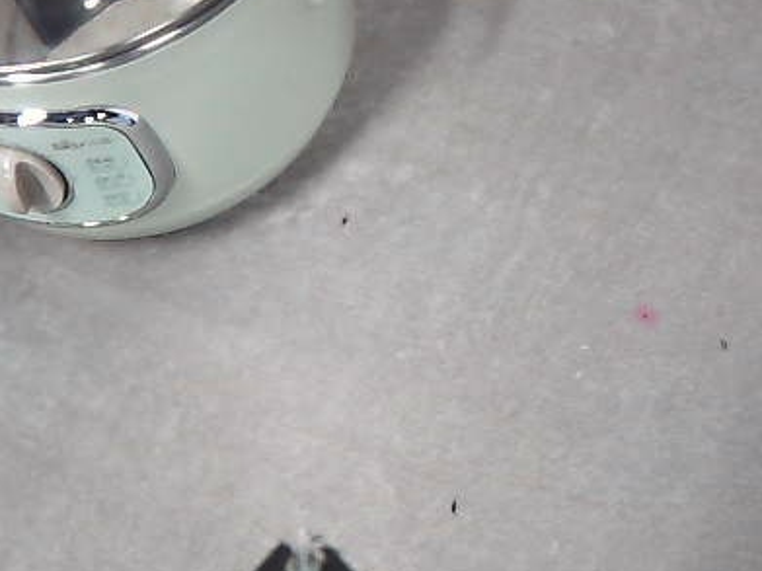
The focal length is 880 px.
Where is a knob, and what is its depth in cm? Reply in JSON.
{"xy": [30, 186], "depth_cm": 39.1}
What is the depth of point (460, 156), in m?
0.470
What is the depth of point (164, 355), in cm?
44.8
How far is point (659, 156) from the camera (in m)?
0.454
